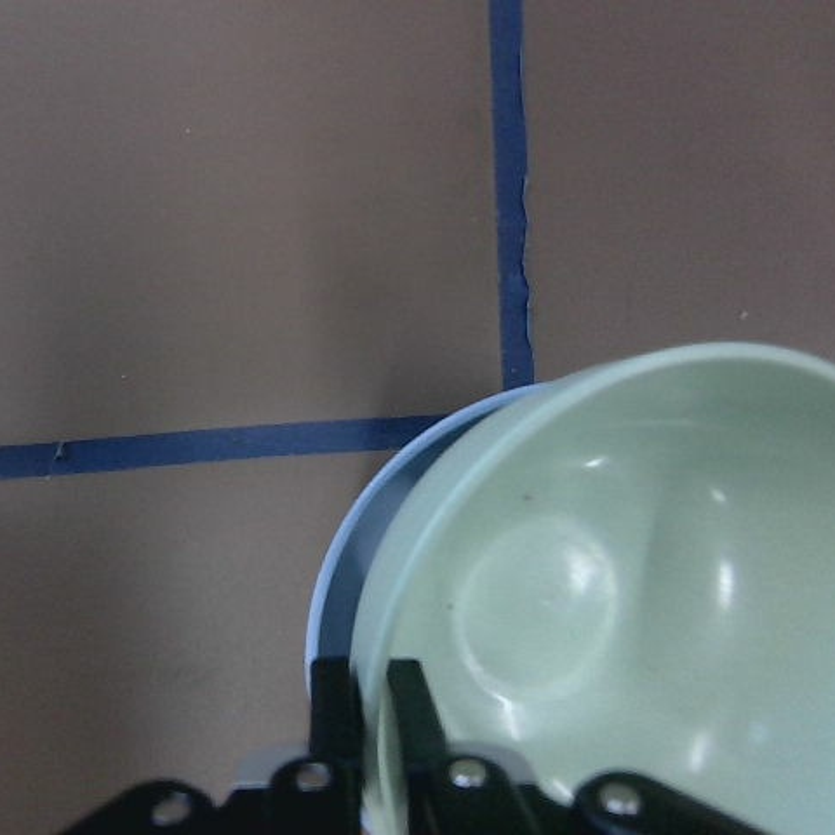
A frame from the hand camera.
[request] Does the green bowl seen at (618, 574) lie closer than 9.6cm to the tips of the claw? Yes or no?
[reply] Yes
